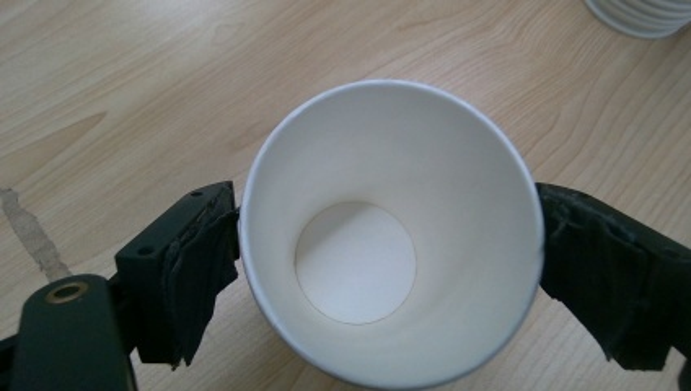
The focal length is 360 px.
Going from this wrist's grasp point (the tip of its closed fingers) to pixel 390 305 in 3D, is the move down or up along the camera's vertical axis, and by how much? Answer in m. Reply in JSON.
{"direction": "down", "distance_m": 0.038}

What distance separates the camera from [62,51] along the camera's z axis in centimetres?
17.8

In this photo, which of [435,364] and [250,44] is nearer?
[435,364]

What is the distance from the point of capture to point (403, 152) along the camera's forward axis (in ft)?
0.33

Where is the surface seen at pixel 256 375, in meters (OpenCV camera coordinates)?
(-0.035, 0.071, 0.139)

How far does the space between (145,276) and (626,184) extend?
218 mm

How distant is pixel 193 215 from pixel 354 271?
3.52 inches

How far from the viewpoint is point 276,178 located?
0.09m

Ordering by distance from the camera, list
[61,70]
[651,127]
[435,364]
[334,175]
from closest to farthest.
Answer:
1. [435,364]
2. [334,175]
3. [61,70]
4. [651,127]

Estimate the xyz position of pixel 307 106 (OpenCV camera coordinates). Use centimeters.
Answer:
(-0.8, -1.9, 7.7)

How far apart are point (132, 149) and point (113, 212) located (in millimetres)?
31

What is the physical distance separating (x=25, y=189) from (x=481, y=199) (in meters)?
0.19

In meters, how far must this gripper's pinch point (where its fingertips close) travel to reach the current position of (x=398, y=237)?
0.05

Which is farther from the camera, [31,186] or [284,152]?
[31,186]

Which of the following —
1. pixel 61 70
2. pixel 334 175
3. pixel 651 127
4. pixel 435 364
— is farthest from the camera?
pixel 651 127

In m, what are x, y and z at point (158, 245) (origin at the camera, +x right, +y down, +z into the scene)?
(-0.034, 0.009, 0.064)

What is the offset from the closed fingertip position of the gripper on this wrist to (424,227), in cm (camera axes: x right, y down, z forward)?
(1.9, 0.4, 1.5)

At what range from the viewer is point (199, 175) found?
0.16 m

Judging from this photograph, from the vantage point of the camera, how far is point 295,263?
15.1cm

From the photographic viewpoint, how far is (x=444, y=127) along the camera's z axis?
87mm

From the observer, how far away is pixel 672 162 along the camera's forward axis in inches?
7.46

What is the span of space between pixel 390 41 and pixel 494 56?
2.39 inches

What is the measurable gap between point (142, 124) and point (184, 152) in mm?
26

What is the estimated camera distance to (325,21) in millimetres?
198

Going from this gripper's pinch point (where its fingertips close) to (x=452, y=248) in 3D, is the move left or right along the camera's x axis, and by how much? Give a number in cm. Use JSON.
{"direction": "right", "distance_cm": 2.2}

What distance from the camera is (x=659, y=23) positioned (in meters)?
0.21

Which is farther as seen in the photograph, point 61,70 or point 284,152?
point 61,70
